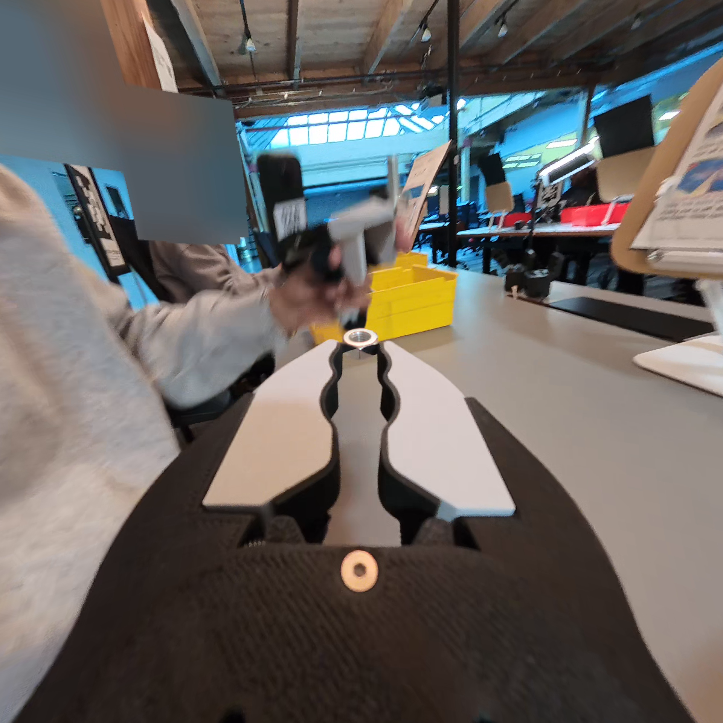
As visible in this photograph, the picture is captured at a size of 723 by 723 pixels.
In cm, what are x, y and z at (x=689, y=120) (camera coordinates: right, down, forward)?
(36.7, -26.9, 33.9)

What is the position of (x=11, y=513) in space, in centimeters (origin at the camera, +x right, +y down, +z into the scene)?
(-23.1, 10.0, 20.0)

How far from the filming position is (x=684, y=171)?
1.091ft

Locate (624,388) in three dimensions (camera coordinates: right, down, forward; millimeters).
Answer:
(312, 32, 361)

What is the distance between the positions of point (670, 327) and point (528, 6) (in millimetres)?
6467

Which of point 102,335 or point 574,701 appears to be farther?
point 102,335

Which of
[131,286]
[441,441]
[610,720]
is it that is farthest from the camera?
[131,286]

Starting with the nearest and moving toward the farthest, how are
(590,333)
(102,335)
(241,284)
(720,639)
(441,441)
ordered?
(441,441) → (720,639) → (102,335) → (590,333) → (241,284)

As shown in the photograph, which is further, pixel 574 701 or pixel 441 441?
pixel 441 441

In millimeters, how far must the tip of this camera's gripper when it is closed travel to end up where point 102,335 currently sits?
251

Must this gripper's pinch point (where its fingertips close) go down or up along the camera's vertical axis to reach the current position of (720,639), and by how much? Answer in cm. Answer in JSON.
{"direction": "down", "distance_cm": 15.1}

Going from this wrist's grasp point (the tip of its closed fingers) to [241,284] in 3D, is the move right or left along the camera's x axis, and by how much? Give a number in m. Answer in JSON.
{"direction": "left", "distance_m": 0.386}

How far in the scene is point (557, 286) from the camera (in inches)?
31.31

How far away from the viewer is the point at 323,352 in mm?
117

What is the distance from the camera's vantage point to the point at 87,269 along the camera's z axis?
0.325 meters

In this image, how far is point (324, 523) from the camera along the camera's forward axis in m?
0.249

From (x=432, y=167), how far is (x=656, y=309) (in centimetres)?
102.4

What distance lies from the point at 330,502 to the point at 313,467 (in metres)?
0.012

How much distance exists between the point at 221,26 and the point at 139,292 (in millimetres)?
3410

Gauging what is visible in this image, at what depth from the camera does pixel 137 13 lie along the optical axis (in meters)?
1.318

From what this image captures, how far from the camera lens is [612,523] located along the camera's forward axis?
0.218 meters

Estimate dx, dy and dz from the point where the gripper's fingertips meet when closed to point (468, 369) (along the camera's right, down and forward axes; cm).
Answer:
(16.0, 2.0, 30.8)

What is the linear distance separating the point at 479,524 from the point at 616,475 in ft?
0.907

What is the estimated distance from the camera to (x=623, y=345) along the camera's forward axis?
1.493 feet

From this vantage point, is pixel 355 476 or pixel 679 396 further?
pixel 679 396

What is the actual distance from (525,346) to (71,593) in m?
0.570

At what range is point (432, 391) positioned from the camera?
9.8cm
